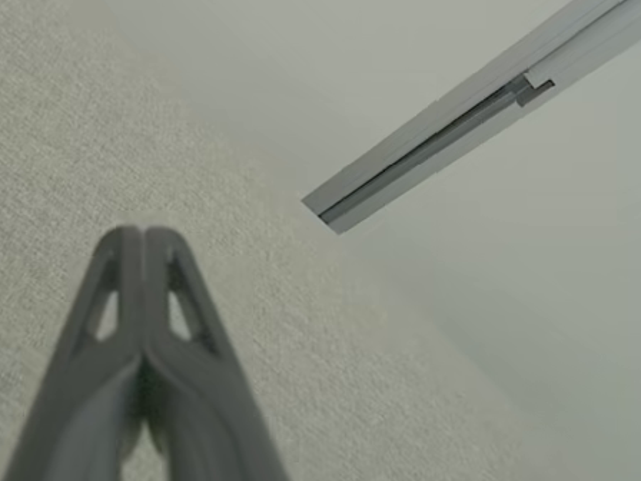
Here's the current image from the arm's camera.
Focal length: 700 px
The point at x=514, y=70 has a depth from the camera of 0.72 meters.
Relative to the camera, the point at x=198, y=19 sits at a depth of 0.68 meters.
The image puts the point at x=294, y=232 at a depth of 0.41 meters.
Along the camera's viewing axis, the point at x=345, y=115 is 0.74 meters out.
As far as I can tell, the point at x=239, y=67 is 0.71 meters from the camera.
